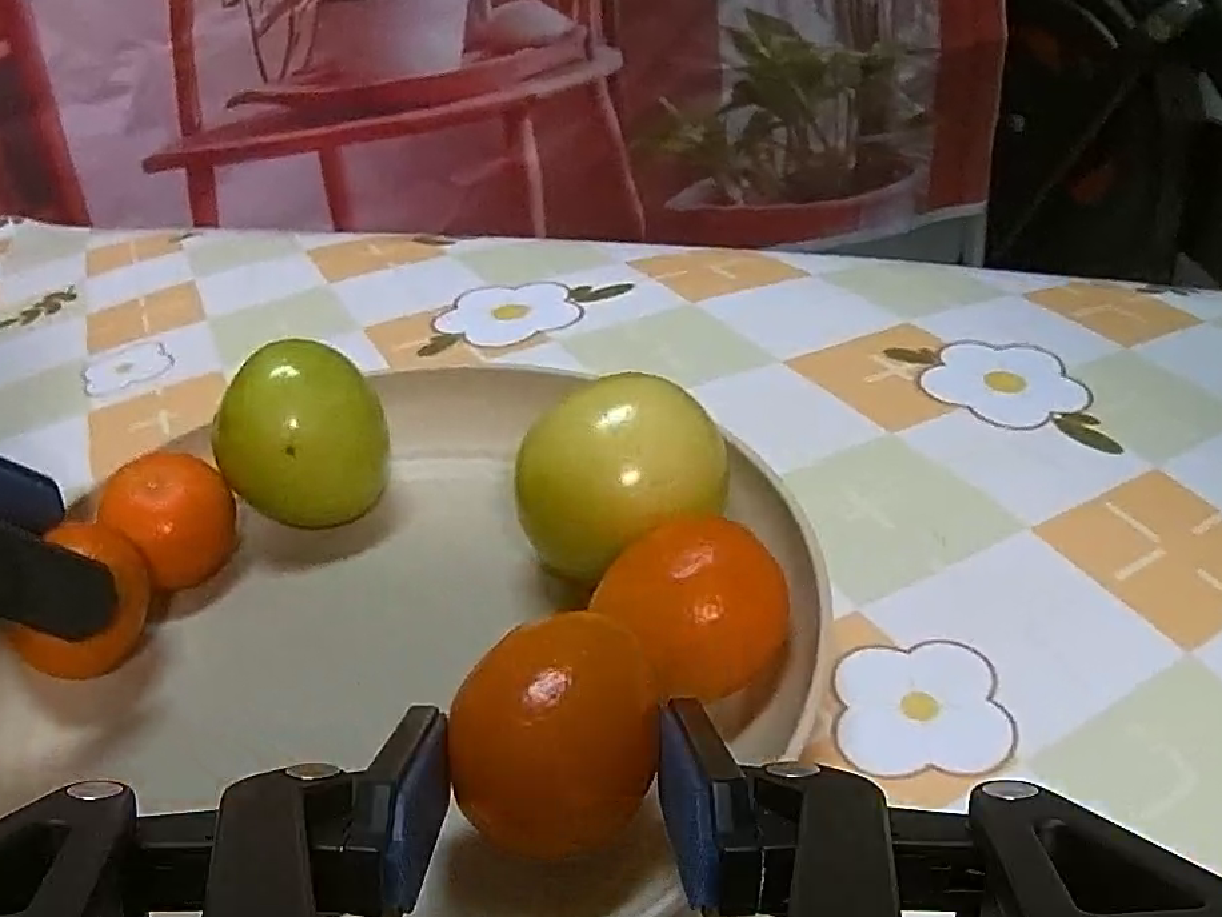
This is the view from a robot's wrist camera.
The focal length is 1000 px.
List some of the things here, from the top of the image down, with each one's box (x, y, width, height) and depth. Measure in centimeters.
1. green apple: [212, 339, 178, 190]; 23.8 cm
2. green apple: [515, 372, 215, 214]; 20.6 cm

